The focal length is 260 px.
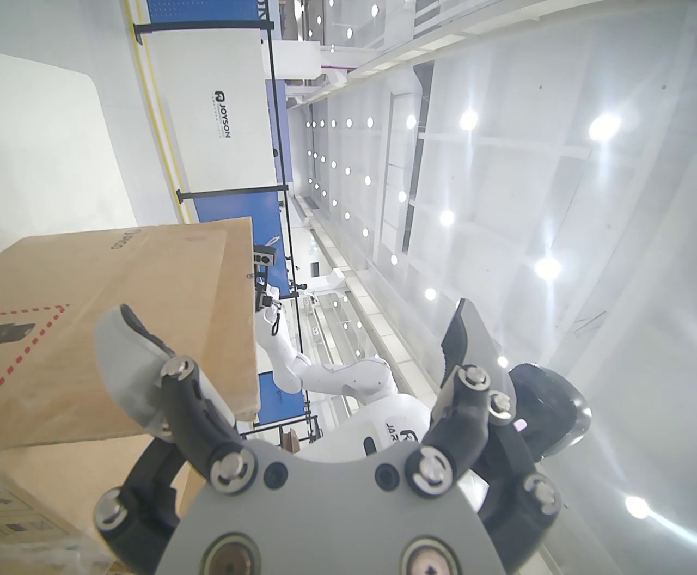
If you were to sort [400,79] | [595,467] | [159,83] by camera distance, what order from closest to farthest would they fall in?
[159,83]
[595,467]
[400,79]

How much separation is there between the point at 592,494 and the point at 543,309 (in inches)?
96.19

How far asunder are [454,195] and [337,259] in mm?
3756

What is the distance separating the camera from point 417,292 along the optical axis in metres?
5.884

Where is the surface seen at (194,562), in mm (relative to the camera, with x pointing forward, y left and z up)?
(43, 25, -50)

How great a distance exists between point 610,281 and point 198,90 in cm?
511.0

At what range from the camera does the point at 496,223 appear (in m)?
4.189

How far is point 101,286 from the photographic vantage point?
0.204 m

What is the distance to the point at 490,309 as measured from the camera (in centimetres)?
461.4

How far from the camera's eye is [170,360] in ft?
0.271

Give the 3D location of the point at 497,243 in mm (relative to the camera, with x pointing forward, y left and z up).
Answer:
(4292, -2752, 814)

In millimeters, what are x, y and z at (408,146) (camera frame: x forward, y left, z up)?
(5195, -1527, 2956)

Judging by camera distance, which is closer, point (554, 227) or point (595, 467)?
point (595, 467)

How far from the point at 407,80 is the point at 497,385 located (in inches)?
251.39

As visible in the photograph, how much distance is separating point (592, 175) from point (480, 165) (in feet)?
5.070

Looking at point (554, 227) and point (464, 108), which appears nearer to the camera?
point (554, 227)

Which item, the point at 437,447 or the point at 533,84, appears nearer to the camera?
the point at 437,447

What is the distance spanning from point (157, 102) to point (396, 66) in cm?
453.3

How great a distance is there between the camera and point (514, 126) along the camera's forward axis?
11.763 feet

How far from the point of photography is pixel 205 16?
6.639ft

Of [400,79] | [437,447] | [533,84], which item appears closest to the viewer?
[437,447]

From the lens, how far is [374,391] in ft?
2.270

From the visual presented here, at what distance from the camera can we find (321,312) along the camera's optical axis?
23.416 feet
